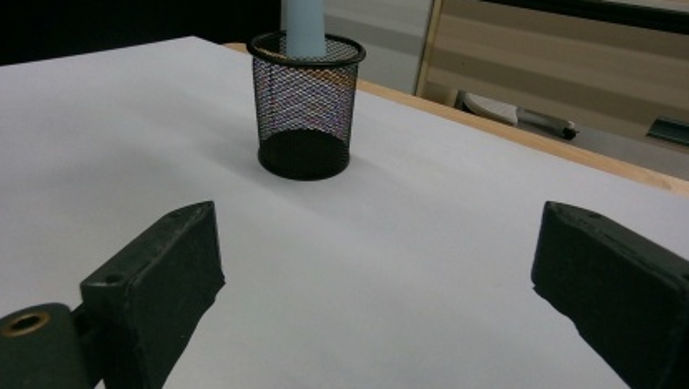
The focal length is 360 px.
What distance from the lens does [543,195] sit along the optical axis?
0.316 m

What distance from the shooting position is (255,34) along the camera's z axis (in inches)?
55.22

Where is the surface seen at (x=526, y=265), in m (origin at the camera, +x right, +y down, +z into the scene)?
(0.123, 0.048, 0.243)

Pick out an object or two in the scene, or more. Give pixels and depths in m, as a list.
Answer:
- blue handle (303, 24): 0.257 m
- cup (305, 108): 0.267 m

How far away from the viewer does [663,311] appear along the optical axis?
6.1cm

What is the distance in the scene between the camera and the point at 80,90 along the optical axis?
0.404 metres

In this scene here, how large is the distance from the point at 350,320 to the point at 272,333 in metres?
0.042

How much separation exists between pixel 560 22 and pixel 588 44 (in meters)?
0.112

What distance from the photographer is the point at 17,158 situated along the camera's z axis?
0.945ft

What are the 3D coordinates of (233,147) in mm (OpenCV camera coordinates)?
(-103, -44, 335)

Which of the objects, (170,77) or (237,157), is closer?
(237,157)

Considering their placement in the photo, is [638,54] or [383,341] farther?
[638,54]

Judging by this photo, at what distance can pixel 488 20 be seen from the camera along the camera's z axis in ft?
4.183

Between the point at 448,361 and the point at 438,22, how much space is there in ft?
4.717

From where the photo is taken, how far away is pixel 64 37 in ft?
2.818

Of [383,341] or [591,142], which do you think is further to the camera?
[591,142]

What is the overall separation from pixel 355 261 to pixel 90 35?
103.5cm

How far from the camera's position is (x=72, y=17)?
2.824ft
